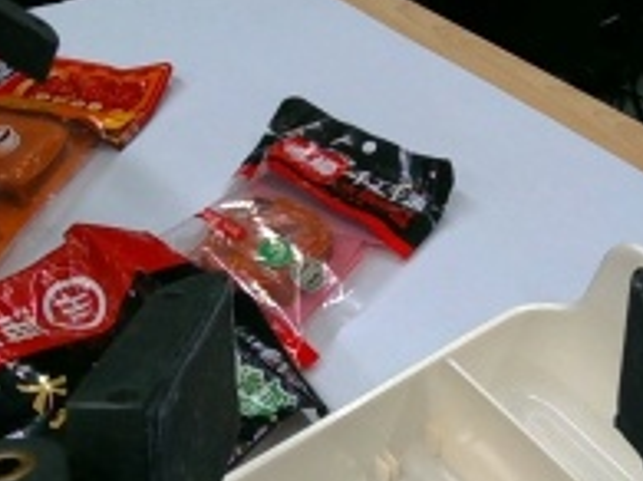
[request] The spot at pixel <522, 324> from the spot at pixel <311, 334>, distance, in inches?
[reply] 4
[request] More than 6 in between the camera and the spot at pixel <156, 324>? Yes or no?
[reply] No
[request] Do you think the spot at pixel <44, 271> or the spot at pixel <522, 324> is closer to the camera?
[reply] spot at pixel <522, 324>
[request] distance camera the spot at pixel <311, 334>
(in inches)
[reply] 13
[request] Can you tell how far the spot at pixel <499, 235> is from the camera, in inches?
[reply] 15
